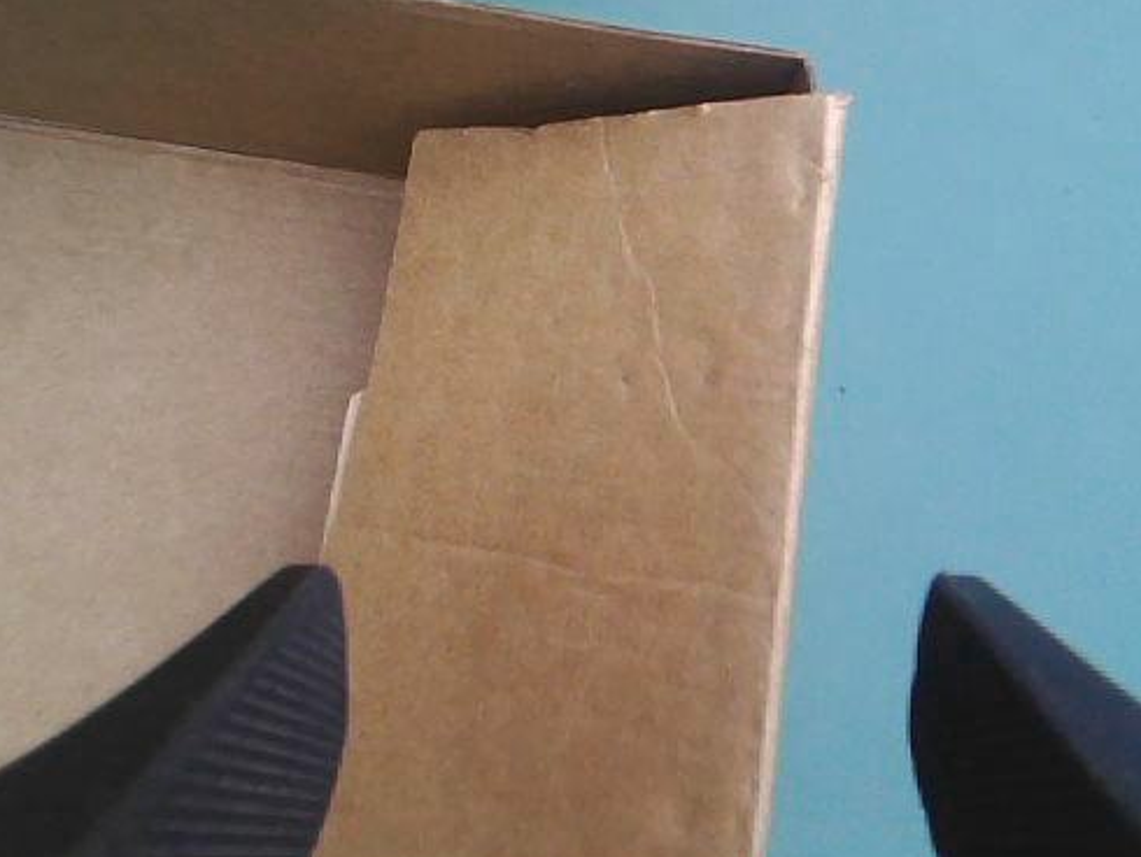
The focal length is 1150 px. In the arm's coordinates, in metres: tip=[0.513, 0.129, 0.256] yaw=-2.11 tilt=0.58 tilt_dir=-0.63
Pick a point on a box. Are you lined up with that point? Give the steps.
Box: pixel (152, 164)
Spot straight below the gripper: (597, 634)
Error right in the picture: about -0.112 m
Error up in the picture: about 0.111 m
Picture right, in the arm's axes = (cos(yaw), sin(yaw)) = (cos(-2.11), sin(-2.11)) = (-0.513, -0.858)
Picture up, in the arm's axes = (-sin(yaw), cos(yaw)) = (0.858, -0.513)
Move = error right * picture right + error up * picture up = -0.112 * (-0.513, -0.858) + 0.111 * (0.858, -0.513) = (0.153, 0.039) m
Target = tip + move = (0.513, 0.129) + (0.153, 0.039) = (0.666, 0.168) m
Distance to move = sqrt(0.153^2 + 0.039^2) = 0.158 m
Lined up (within 0.02 m)? 0.158 >= 0.02, so no
